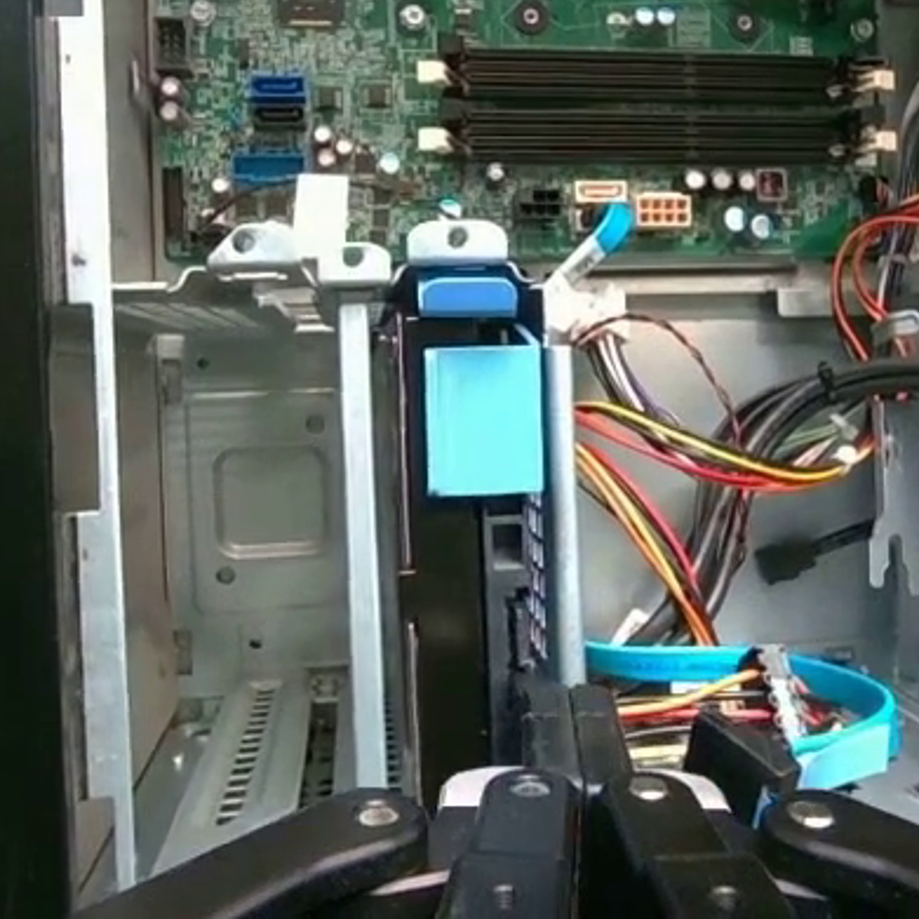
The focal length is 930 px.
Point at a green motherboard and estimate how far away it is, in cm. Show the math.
Position in the image: (537, 1)
Edge pixels: (156, 27), (875, 27)
Apparent size = 875 − 156 = 719 px
Real size ≈ 23.8 cm
Depth = focal length × real size ÷ apparent size = 930 × 23.8 ÷ 719 = 30.8 cm
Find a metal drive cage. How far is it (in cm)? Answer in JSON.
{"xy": [229, 499], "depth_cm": 30.2}
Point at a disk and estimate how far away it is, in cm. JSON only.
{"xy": [461, 612], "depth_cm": 16.4}
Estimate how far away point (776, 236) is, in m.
0.32
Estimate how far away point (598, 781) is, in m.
0.12
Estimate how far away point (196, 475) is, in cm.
30.0
